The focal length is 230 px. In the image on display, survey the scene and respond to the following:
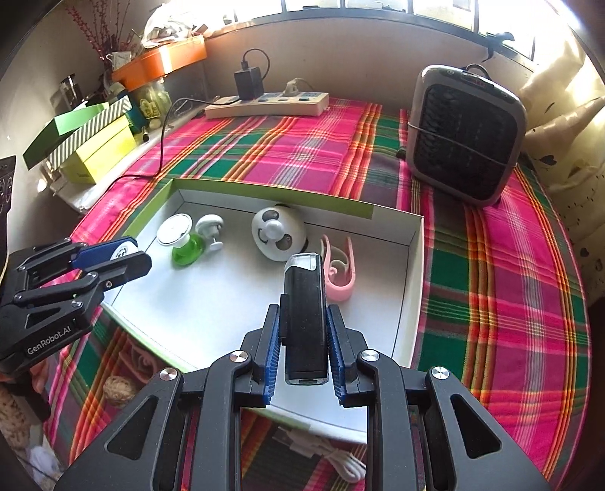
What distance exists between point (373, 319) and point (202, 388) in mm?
114

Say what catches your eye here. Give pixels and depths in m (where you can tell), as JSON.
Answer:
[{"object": "box", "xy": [212, 302], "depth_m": 0.163}, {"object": "pink clip", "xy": [338, 272], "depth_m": 0.154}, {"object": "brown ball", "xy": [117, 389]}, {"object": "white cable", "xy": [340, 465]}, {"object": "grey heater", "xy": [465, 136], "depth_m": 0.151}]

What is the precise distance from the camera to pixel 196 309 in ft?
0.526

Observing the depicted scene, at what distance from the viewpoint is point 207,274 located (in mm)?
178

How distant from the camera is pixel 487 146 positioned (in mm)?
141

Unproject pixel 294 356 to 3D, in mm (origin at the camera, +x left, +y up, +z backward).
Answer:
(3, -44, -93)

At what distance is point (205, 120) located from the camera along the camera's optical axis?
16.48 inches

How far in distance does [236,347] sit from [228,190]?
133 mm

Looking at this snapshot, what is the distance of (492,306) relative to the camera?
0.137 meters

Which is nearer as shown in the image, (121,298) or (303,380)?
(303,380)

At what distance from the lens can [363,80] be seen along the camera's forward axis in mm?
383

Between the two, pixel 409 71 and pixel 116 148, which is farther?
pixel 116 148

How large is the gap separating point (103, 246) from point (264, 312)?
13.6 cm

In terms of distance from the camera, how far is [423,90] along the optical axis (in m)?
0.151

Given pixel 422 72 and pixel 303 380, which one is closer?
pixel 303 380

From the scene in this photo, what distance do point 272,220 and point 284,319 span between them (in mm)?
83

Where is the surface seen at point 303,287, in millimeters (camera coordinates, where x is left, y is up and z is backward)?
(-1, -17, -113)

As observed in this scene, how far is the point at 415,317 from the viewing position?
11.0cm
